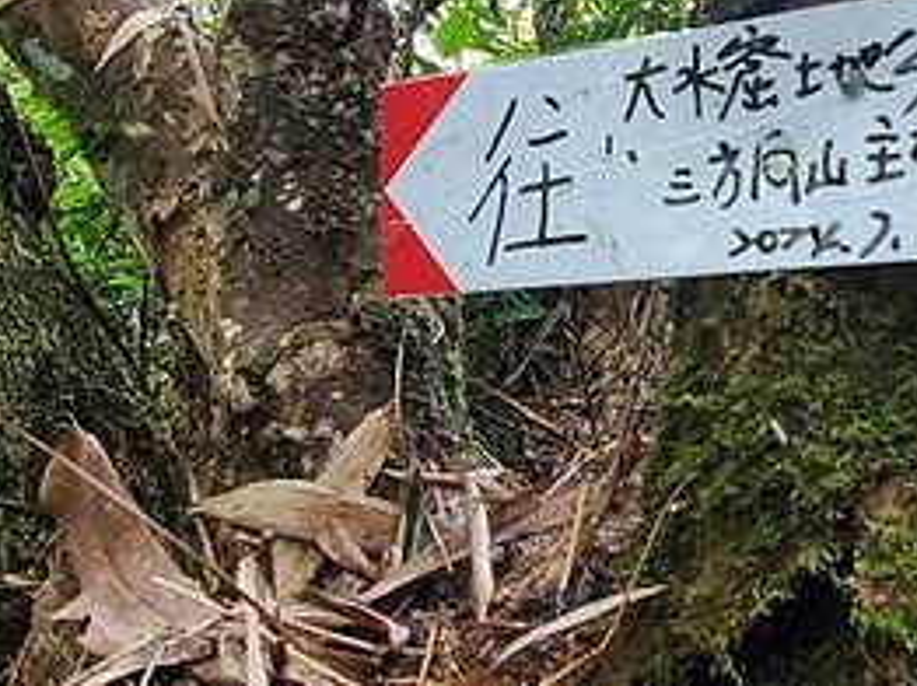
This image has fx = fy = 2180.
Of point (593, 530) and point (159, 124), nearest the camera position is point (593, 530).
The fallen dry leaf near (120, 565) appears at a camera distance of 29.3 in.
Of point (425, 138) and point (183, 110), the camera is closer to point (425, 138).
